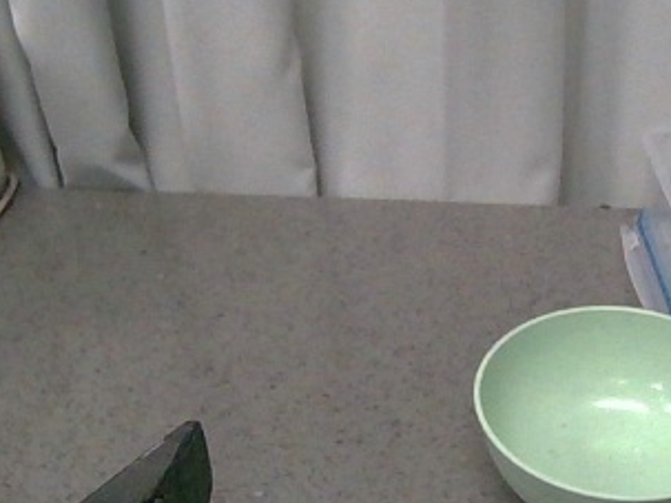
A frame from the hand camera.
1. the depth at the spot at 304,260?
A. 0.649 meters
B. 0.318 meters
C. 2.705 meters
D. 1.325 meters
A
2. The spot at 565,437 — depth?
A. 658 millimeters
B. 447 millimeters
B
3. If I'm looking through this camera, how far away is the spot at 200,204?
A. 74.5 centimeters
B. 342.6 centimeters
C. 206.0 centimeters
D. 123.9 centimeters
A
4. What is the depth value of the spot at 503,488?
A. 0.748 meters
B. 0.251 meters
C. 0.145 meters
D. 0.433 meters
D
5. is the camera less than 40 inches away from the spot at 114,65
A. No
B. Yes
B
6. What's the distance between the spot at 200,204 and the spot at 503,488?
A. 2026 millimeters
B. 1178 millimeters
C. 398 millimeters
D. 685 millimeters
C
